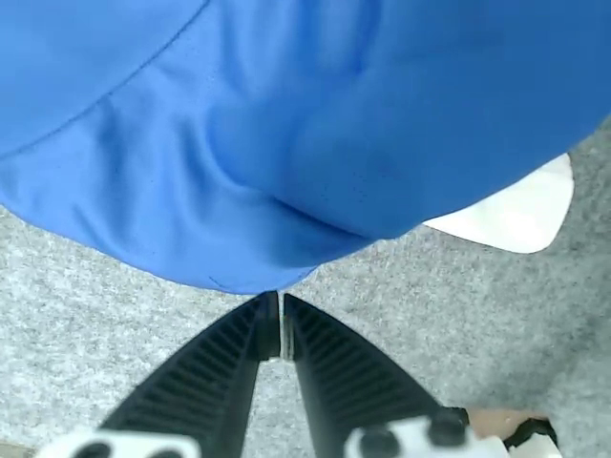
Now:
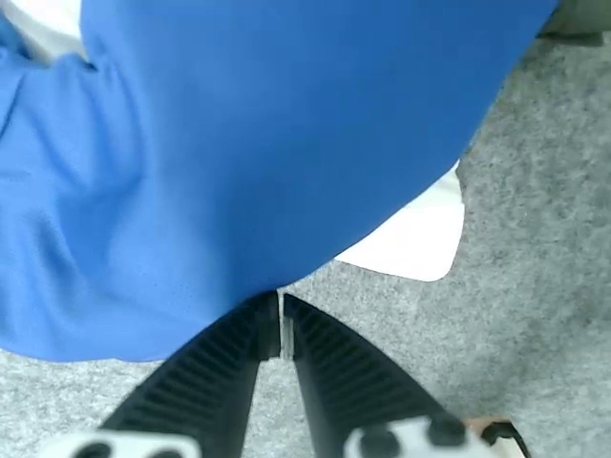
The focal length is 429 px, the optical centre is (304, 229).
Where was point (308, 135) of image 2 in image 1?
[513, 60]
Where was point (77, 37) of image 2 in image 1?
out of view
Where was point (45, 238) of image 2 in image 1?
[191, 143]
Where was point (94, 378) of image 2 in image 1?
[155, 317]
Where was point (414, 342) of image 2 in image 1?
[478, 322]
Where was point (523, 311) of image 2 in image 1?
[585, 307]
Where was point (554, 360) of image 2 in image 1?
[602, 360]
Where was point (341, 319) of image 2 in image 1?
[413, 289]
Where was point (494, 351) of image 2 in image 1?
[549, 344]
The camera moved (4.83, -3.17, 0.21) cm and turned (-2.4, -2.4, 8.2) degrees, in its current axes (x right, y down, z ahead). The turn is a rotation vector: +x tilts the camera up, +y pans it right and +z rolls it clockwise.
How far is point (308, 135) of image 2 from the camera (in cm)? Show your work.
In image 1: (513, 60)
Lens distortion: small
With the camera's turn undone = (513, 60) rotated by (2.4, 2.4, -8.2) degrees = (511, 4)
Shift in x = 511 - 308 = 203 px
Pixels from centre = 511 - 304 = 207 px
Depth = (focal length · move right - pixels from centre · move ahead) / shift = (429 · 4.83 - 207 · 0.21) / 203 = (2072.07 - 43.47) / 203 = 2028.6 / 203 = 10.0 cm
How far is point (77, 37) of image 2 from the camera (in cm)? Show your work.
In image 1: out of view, so can't triangulate
Depth by eye ≈ 12.3 cm
